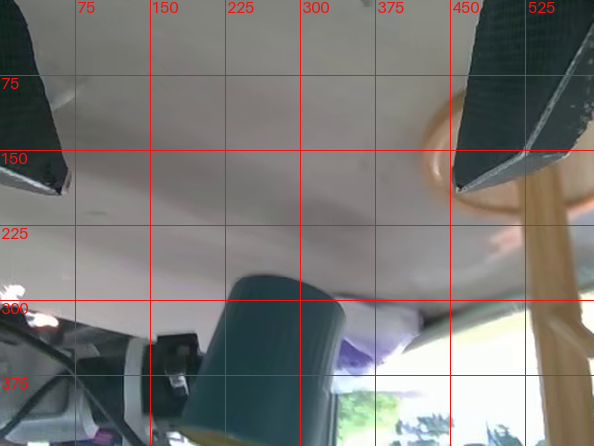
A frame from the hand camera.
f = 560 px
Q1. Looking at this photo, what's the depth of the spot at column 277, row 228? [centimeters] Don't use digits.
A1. forty-two centimetres

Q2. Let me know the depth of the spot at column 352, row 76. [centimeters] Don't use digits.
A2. twenty-seven centimetres

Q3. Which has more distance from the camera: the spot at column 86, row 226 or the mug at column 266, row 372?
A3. the spot at column 86, row 226

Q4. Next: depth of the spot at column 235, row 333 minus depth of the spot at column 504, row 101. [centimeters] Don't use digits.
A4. twenty-seven centimetres

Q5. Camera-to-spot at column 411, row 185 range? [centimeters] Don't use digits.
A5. thirty-five centimetres

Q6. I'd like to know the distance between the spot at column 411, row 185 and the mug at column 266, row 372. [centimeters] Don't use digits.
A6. fifteen centimetres

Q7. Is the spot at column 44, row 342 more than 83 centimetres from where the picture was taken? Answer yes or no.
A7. no

